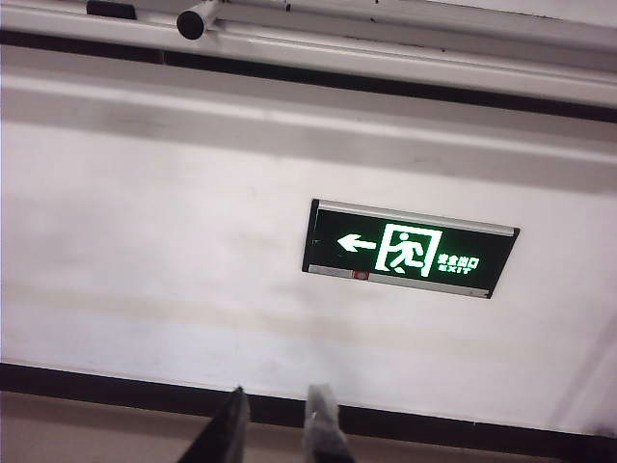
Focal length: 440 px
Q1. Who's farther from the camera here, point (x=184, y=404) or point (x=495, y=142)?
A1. point (x=184, y=404)

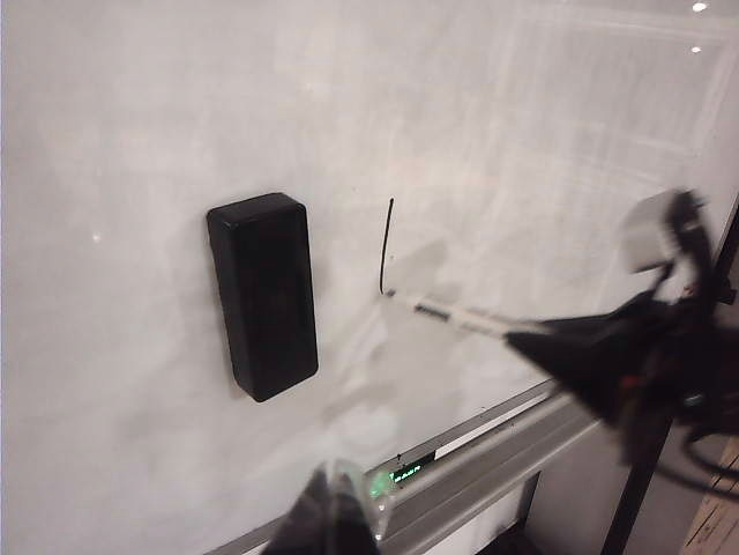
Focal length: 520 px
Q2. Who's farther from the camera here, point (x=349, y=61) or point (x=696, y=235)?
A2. point (x=349, y=61)

